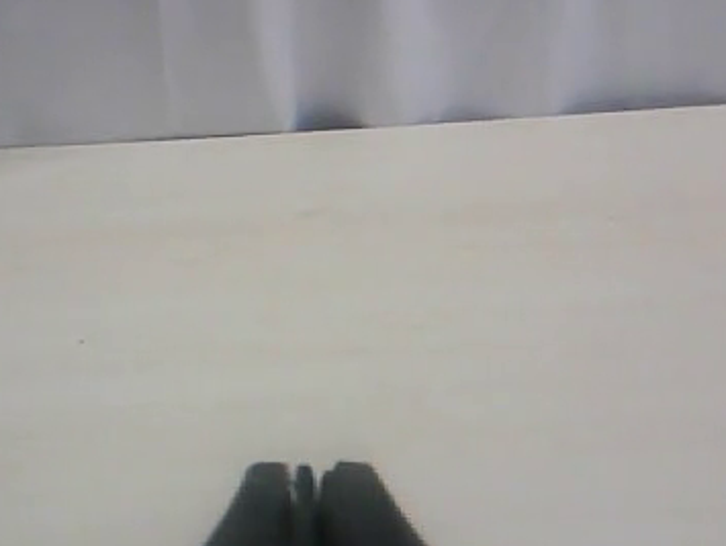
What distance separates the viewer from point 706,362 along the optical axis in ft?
1.43

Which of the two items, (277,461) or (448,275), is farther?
(448,275)

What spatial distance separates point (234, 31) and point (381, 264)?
0.19m

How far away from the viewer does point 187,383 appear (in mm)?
431

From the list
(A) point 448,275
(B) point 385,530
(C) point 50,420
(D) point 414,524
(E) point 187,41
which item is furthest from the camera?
(E) point 187,41

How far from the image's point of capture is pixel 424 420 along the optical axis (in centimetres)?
40.7

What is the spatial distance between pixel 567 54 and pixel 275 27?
18.1 centimetres

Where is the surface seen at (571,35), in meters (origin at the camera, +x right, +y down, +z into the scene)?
(0.127, -0.144, 0.627)

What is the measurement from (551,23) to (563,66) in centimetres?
2.9

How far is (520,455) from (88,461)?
16.9 centimetres

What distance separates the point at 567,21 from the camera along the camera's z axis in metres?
0.62

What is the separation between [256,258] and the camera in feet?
1.70

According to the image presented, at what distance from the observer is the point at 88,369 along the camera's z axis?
17.36 inches

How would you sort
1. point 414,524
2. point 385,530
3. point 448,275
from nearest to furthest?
point 385,530
point 414,524
point 448,275

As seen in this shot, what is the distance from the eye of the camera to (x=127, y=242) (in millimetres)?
534

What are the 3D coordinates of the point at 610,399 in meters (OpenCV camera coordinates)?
(0.101, 0.052, 0.416)

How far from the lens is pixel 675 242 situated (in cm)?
52.1

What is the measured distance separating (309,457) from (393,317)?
0.10 metres

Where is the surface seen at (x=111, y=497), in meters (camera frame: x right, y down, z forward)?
(-0.095, 0.085, 0.374)

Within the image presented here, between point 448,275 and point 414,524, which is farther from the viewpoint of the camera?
point 448,275

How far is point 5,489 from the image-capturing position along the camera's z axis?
37.8 centimetres
